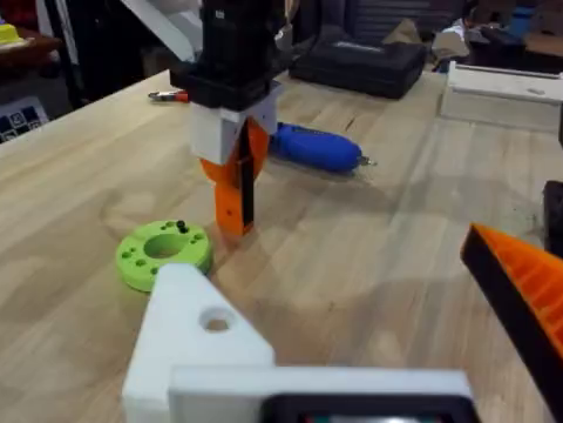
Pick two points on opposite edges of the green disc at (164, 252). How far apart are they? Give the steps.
Real span: about 8.6 cm
Opposite edges: (117, 267), (208, 238)
Span in the image = sqrt((208 - 117)^2 + (267 - 238)^2) = 96 px
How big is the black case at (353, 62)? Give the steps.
Real span: about 21.8 cm
Opposite edges: (305, 54), (420, 74)
Span in the image = sqrt((420 - 305)^2 + (74 - 54)^2) = 117 px
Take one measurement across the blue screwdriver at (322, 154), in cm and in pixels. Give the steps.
Real span: about 4.6 cm
Opposite edges: (319, 168), (327, 132)
Span in the image = sqrt((327 - 319)^2 + (168 - 132)^2) = 37 px
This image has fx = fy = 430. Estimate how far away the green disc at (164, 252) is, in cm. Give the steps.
Depth = focal length * real span / span in the image = 430 * 8.6 / 96 = 38.5 cm
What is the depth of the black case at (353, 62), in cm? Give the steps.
Depth = focal length * real span / span in the image = 430 * 21.8 / 117 = 80.1 cm
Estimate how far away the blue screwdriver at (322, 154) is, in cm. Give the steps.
Depth = focal length * real span / span in the image = 430 * 4.6 / 37 = 53.5 cm
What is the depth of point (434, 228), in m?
0.468
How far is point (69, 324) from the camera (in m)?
0.356
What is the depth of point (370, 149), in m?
0.613
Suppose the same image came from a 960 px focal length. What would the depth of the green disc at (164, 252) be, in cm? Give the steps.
Depth = focal length * real span / span in the image = 960 * 8.6 / 96 = 86.0 cm
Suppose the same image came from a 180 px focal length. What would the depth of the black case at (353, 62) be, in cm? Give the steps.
Depth = focal length * real span / span in the image = 180 * 21.8 / 117 = 33.5 cm
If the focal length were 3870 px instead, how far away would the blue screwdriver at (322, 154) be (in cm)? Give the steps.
Depth = focal length * real span / span in the image = 3870 * 4.6 / 37 = 481.1 cm
